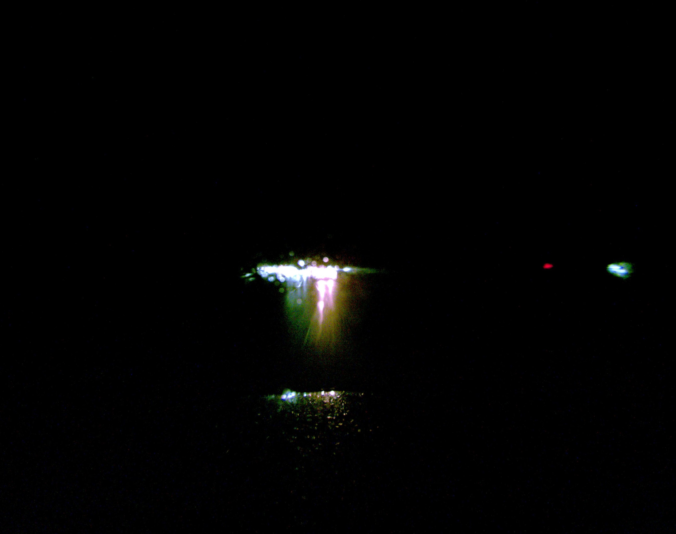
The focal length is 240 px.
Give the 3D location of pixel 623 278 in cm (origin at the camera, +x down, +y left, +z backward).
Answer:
(65, -2052, -1711)

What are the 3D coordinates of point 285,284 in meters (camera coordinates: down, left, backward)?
(1.52, 5.49, -24.02)

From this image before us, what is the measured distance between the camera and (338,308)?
9673mm

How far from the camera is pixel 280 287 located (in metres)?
20.4

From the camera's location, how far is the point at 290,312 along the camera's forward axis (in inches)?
366

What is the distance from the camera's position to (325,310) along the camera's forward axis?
370 inches

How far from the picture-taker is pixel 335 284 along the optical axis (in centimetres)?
2270

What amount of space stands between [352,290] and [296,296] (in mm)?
3887

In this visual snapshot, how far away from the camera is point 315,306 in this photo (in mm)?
10329

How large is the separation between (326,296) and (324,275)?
1734 centimetres

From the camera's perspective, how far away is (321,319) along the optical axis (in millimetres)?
7760

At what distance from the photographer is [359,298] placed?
12078 millimetres

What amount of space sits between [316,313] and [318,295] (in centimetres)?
517

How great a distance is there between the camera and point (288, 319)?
804cm

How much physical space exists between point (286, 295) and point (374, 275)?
66.3 feet

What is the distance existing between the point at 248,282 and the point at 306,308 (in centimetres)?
1370

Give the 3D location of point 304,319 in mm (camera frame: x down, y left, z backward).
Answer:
(1652, 1161, -7884)
